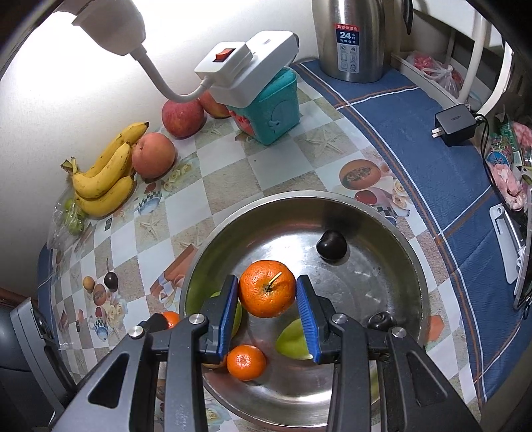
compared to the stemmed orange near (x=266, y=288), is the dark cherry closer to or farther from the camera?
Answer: farther
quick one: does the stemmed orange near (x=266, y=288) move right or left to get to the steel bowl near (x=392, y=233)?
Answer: right
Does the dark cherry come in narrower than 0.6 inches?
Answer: No
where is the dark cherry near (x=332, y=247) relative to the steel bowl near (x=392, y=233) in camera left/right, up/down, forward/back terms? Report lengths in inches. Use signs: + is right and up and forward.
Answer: -2.1, -0.5, 0.9
